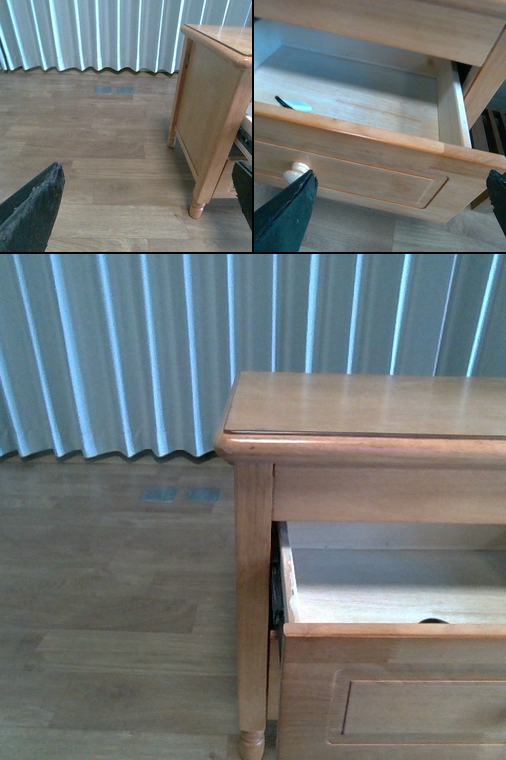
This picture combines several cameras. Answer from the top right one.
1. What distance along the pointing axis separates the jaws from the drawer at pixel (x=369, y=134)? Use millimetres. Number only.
80
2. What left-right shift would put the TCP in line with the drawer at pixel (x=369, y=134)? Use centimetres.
left: 1.7
